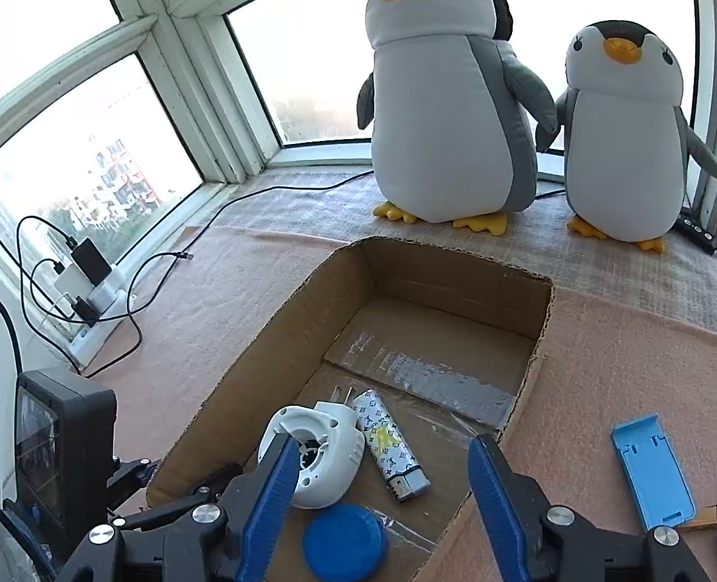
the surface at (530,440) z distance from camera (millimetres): 207
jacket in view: No.
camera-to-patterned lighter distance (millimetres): 216
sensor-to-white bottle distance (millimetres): White bottle not visible.
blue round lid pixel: (345,543)
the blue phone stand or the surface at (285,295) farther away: surface at (285,295)
